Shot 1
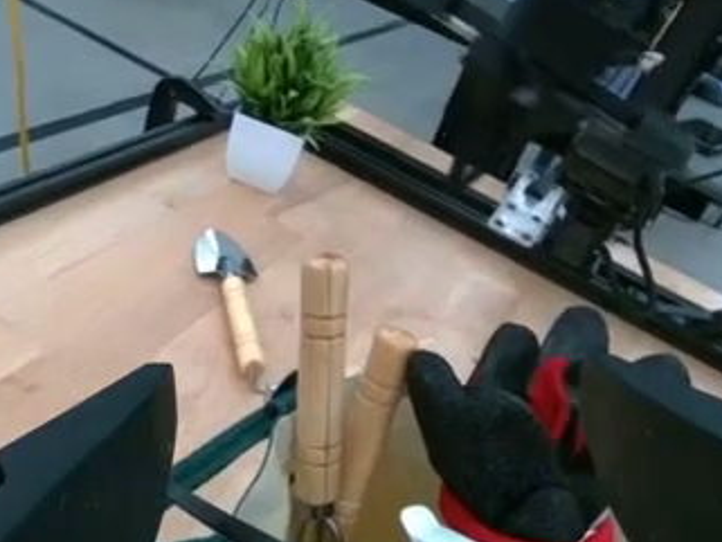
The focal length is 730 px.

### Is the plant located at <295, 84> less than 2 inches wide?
Nope

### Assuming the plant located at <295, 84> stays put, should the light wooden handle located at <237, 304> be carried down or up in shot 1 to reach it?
Up

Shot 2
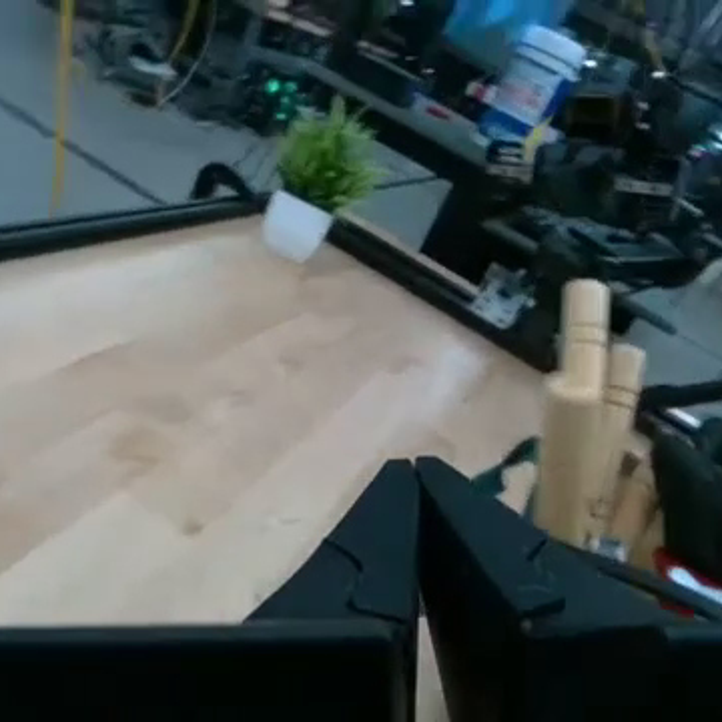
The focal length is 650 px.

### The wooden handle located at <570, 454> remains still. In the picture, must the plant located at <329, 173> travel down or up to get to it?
Down

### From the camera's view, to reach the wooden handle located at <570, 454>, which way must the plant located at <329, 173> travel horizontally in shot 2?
Right

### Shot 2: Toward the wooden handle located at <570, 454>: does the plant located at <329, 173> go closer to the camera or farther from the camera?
Closer

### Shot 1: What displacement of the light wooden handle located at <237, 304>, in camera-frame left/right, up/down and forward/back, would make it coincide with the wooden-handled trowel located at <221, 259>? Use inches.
0.6 inches to the left / 1.2 inches up / 1.7 inches forward

